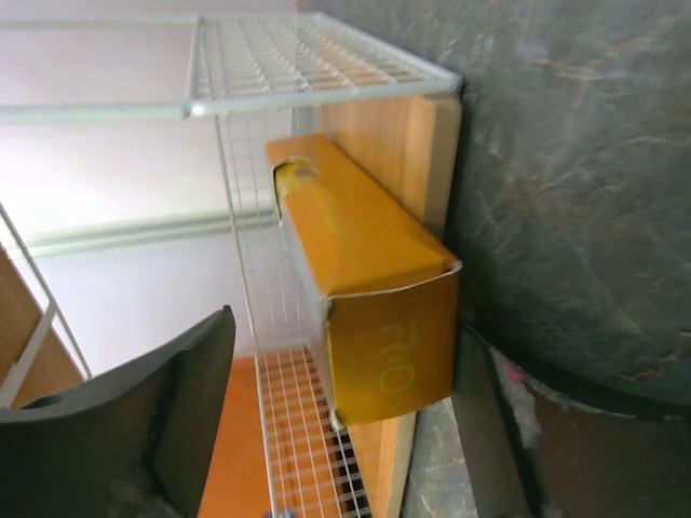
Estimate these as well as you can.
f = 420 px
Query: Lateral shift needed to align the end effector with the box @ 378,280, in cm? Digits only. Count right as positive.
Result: 1.0
